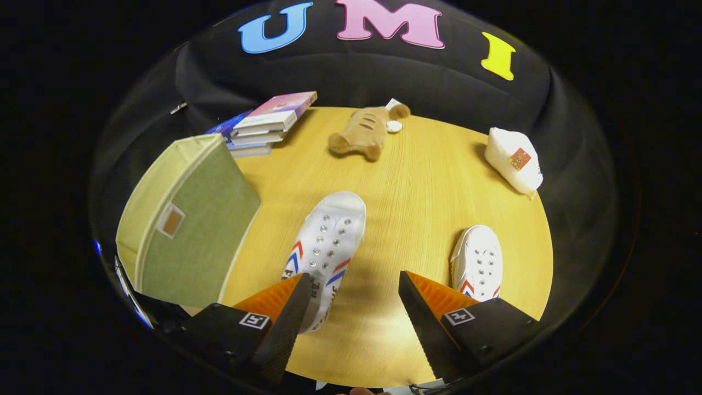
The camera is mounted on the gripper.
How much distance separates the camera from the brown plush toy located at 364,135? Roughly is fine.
It's roughly 352 mm from the lens.
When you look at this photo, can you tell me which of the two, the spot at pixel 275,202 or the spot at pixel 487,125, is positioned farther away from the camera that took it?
The spot at pixel 487,125 is more distant.
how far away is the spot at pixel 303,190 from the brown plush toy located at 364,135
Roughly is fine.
Straight line: 183 mm.
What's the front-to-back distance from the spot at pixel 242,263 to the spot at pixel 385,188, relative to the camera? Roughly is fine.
Depth difference is 85 mm.
